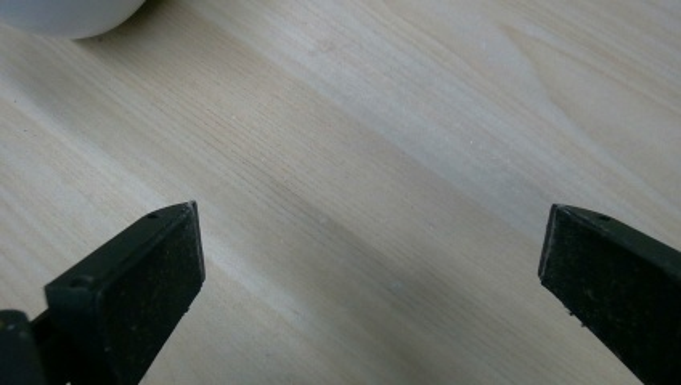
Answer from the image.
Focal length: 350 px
camera-to-pixel x=410, y=316 distance: 13.4 centimetres
pixel x=456, y=291 depth value: 13.5 centimetres
pixel x=434, y=312 depth: 13.4 centimetres
measured depth of pixel x=392, y=92: 14.7 centimetres
pixel x=368, y=45 z-depth: 15.0 centimetres
pixel x=77, y=175 depth (from camera): 15.0 centimetres
depth at pixel x=656, y=188: 13.5 centimetres
